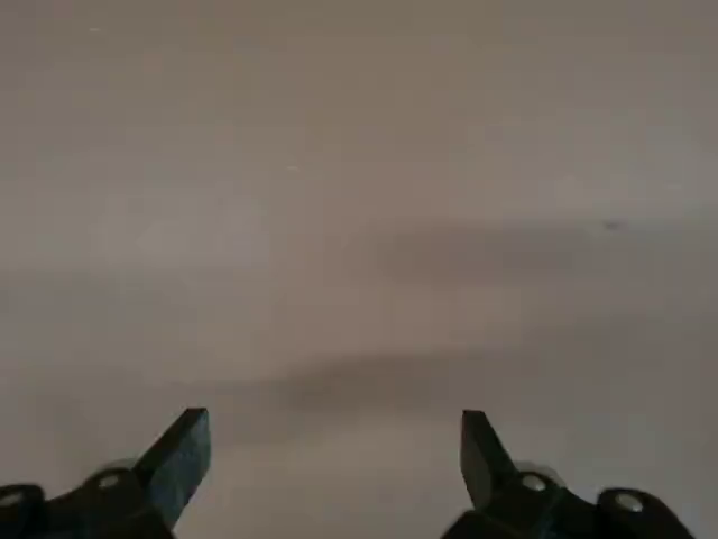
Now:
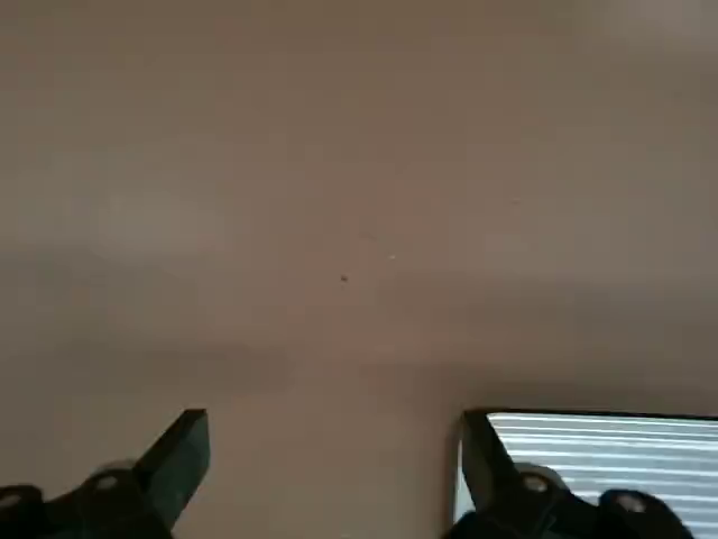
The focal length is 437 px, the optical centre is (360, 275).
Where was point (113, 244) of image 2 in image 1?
[292, 224]
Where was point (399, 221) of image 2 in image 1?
[677, 132]
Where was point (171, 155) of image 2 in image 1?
[352, 89]
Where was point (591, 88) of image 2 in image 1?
out of view
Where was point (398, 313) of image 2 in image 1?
[689, 259]
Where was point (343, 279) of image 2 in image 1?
[609, 223]
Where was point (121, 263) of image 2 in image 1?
[306, 248]
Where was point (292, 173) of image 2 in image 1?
[522, 88]
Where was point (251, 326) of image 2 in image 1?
[493, 306]
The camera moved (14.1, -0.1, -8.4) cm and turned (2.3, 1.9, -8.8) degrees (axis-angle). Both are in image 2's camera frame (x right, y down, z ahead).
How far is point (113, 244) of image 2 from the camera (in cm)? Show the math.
Same point in image 1: (292, 224)
Lens distortion: small
Corrected for the turn = (292, 224) rotated by (-2.3, -1.9, 8.8) degrees = (285, 231)
Parallax in x = 285 − 113 = 172 px
Pixels from centre = 285 − 360 = -75 px
Depth = (focal length × move right − pixels from centre × move ahead) ÷ parallax = (437 × 14.1 − (-75) × (-8.4)) ÷ 172 = (6161.7 − 630) ÷ 172 = 5531.7 ÷ 172 = 32.2 cm
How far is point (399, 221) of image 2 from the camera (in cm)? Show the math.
Same point in image 1: (677, 132)
Lens distortion: small
Corrected for the turn = (677, 132) rotated by (-2.3, -1.9, 8.8) degrees = (669, 201)
Parallax in x = 669 − 399 = 270 px
Pixels from centre = 669 − 360 = 309 px
Depth = (focal length × move right − pixels from centre × move ahead) ÷ parallax = (437 × 14.1 − 309 × (-8.4)) ÷ 270 = (6161.7 − (-2595.6)) ÷ 270 = 8757.3 ÷ 270 = 32.4 cm
